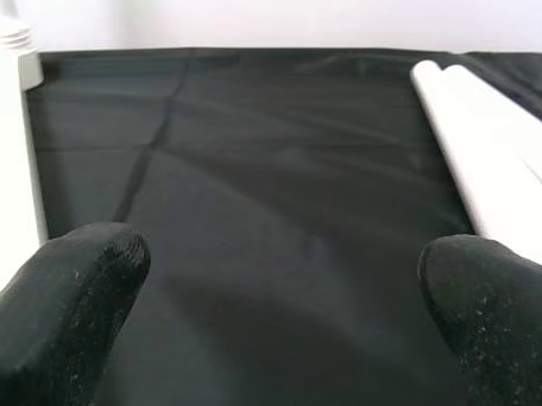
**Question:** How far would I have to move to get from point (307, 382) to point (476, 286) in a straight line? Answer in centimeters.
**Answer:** Looks like 13.4 cm.

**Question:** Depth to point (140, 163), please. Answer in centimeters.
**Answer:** That's 37.5 cm.

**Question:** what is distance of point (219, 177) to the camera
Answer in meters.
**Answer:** That's 0.359 m.

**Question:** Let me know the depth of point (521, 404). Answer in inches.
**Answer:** It's about 2.8 in away.

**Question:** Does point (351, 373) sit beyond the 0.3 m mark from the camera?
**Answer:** No.

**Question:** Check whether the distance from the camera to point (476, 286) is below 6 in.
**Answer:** Yes.

